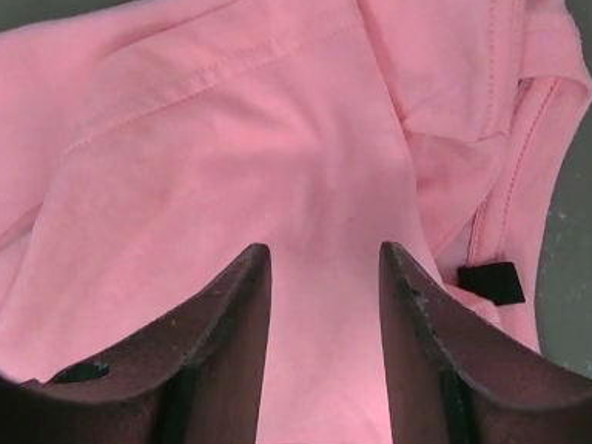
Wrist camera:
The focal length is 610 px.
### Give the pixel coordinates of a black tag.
x=491, y=282

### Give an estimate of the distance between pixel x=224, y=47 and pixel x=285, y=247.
Around 2.8 inches.

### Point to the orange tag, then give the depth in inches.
Not visible.

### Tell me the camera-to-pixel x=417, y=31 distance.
Around 7.3 inches.

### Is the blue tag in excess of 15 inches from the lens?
No blue tag visible.

